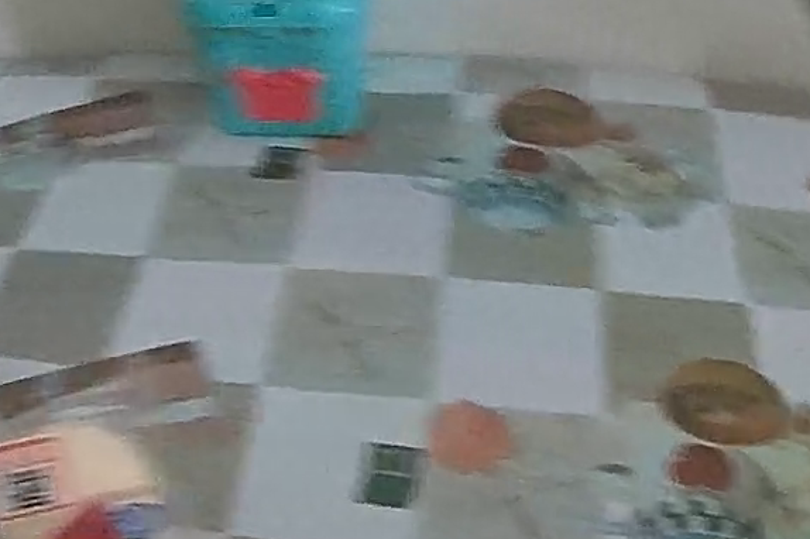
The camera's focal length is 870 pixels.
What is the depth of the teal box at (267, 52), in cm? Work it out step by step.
True size ≈ 7.7 cm
Edges: (196, 49), (365, 57)
Size in pixels = √((365 - 196)² + (57 - 49)²) = 169 px
Depth = focal length · true size / size in pixels = 870 · 7.7 / 169 = 39.6 cm
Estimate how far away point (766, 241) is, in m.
0.363
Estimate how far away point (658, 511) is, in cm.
29.0
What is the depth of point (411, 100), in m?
0.435
